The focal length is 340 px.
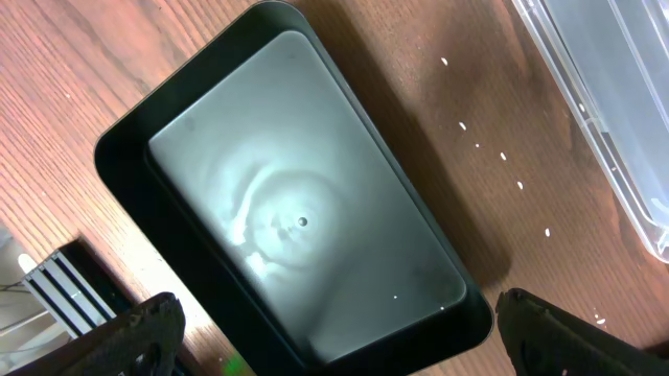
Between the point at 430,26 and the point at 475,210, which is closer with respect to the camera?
the point at 430,26

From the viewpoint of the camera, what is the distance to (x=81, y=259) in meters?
0.309

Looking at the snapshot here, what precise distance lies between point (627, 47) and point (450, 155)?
0.125 metres

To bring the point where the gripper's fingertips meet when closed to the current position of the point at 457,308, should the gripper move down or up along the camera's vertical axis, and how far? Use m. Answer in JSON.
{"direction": "down", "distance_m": 0.063}

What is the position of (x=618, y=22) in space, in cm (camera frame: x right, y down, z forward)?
(17.5, -10.4, 20.9)

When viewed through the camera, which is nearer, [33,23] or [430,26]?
[430,26]

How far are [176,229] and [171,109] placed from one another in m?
0.096

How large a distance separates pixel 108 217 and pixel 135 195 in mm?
70

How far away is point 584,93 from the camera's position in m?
0.224

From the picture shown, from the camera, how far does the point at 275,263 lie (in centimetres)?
28.8

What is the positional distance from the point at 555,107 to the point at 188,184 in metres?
0.283

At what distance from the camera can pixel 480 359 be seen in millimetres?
288

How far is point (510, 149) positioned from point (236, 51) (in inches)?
8.05

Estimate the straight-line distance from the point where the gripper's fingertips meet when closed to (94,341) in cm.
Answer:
5.5

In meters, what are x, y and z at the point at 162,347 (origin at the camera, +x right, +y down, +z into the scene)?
(-0.047, 0.042, 0.090)

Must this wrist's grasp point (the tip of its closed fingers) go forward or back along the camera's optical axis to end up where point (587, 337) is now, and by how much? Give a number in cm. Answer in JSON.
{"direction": "back", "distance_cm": 3.1}

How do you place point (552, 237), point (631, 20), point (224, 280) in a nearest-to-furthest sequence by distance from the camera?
point (631, 20) < point (552, 237) < point (224, 280)

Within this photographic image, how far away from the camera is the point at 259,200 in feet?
0.903

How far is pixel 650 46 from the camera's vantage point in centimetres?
21.0

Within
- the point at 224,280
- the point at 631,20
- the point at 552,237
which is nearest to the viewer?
the point at 631,20

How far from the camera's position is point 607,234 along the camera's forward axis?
248 millimetres

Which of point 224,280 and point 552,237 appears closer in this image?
point 552,237

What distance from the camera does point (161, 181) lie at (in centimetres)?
28.3

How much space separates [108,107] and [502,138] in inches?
12.17

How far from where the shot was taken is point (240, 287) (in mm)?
298

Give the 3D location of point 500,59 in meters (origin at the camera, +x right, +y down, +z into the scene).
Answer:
(0.110, -0.088, 0.228)

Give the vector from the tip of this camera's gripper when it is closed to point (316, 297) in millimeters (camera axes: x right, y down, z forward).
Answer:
(-17, 59, 196)
